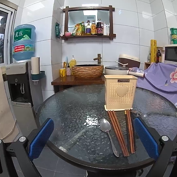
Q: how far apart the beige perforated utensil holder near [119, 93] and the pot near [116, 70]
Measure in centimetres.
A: It's about 63.6 cm.
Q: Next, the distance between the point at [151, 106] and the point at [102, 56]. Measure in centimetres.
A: About 108.6 cm apart.
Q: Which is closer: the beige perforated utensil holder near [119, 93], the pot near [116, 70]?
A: The beige perforated utensil holder, by the look of it.
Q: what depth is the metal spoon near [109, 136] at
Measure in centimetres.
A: Around 28.6 cm.
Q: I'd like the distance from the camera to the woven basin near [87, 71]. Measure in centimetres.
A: Close to 102.3 cm.
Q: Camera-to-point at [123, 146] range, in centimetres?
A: Approximately 23.7 cm.
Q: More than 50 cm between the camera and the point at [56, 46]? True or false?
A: True.
